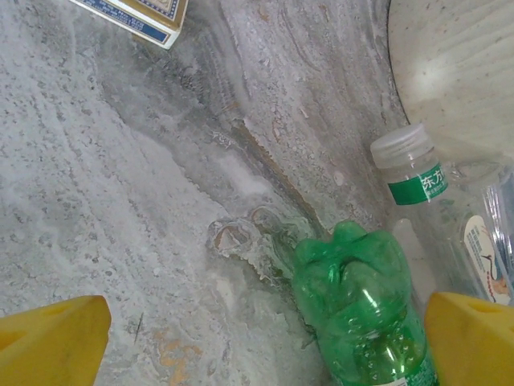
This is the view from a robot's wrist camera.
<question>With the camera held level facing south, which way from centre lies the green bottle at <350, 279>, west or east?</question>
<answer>west</answer>
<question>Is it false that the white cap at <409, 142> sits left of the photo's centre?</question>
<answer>yes</answer>
